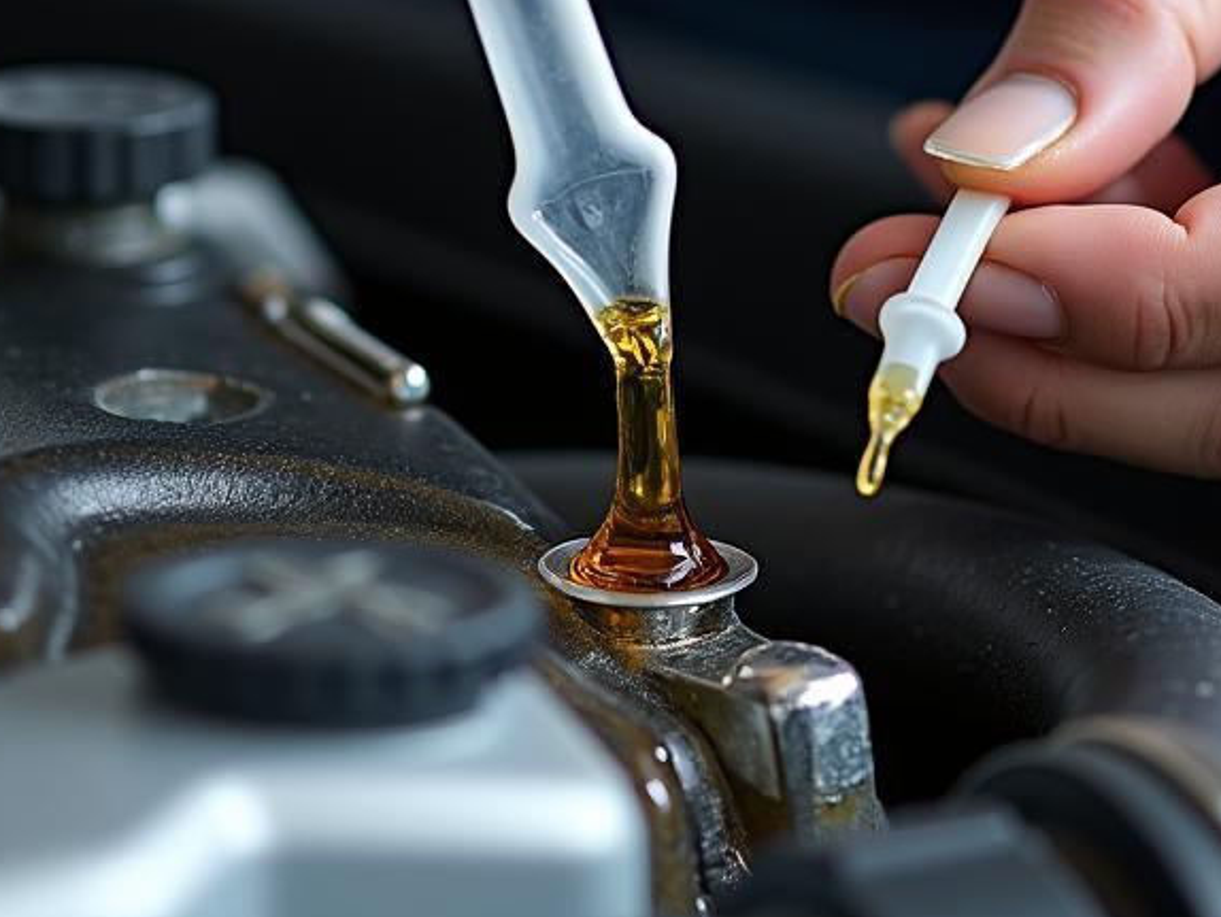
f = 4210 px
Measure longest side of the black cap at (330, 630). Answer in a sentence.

The overall length of the black cap at (330, 630) works out to 4.7 centimeters.

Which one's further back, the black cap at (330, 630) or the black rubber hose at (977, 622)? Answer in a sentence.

Seen from the camera, of the black cap at (330, 630) and the black rubber hose at (977, 622) the further one is the black rubber hose.

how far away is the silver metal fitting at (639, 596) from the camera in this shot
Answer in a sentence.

From the lens, the silver metal fitting at (639, 596) is about 56.8 centimeters away.

